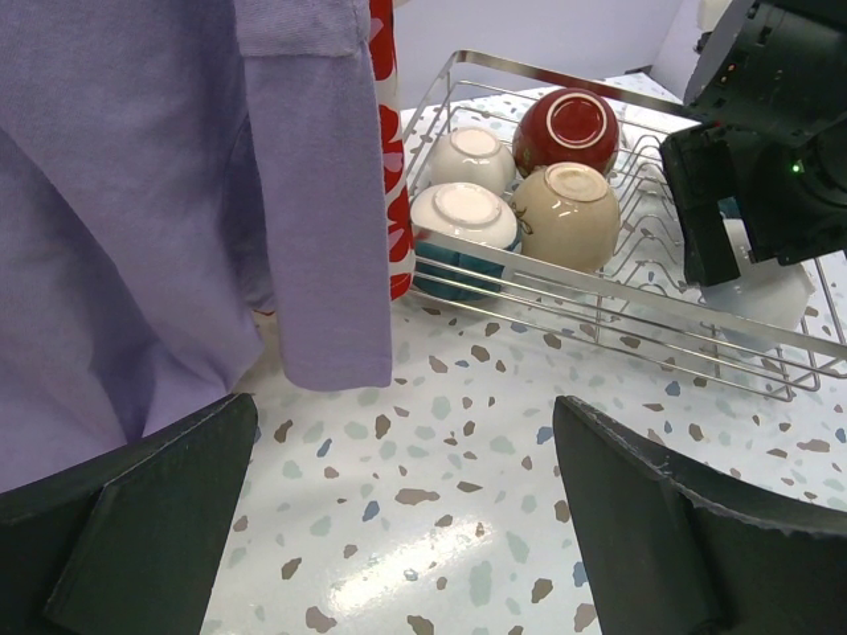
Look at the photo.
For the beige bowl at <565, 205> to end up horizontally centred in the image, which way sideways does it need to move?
left
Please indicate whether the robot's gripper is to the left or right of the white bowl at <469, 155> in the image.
left
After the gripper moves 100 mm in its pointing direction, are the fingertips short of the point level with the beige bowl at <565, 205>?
yes
